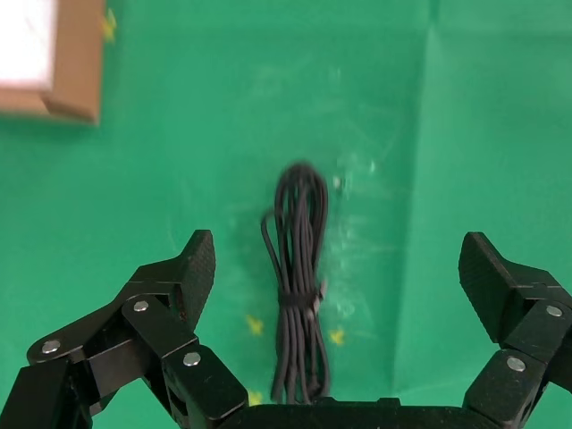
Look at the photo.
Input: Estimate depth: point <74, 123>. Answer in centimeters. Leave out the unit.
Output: 28.7
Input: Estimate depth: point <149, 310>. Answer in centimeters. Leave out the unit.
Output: 10.5
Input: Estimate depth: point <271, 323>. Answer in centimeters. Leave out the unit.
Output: 27.9
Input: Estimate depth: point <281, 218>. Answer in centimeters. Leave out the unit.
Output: 26.3
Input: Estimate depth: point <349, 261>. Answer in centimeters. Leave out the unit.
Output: 27.4
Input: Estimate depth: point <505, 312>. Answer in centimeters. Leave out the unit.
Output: 11.8
